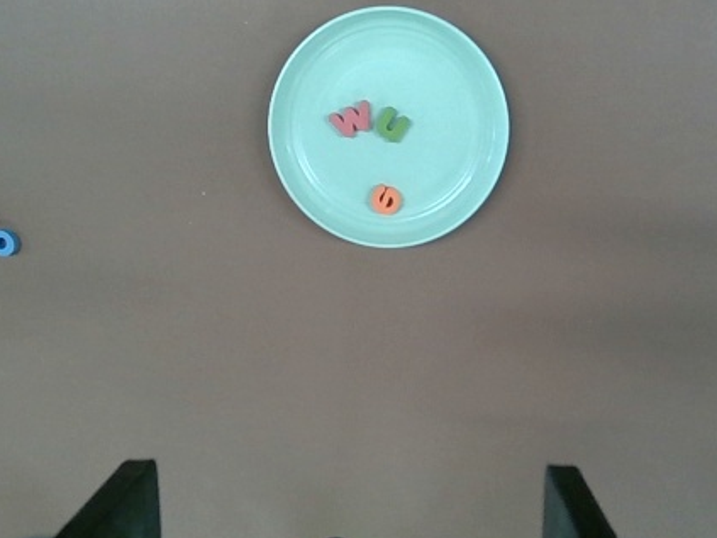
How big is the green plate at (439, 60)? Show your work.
Physical size ≈ 20.0 cm
Edges: (389, 7), (389, 248)
Size in pixels = 248 - 7 = 241 px
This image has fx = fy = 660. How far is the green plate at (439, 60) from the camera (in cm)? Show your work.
Depth = focal length * physical size / size in pixels = 660 * 20.0 / 241 = 54.8 cm
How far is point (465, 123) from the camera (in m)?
0.553
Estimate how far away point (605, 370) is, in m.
0.622
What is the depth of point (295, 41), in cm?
54.9
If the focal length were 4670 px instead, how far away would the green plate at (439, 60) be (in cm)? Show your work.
Depth = focal length * physical size / size in pixels = 4670 * 20.0 / 241 = 387.6 cm
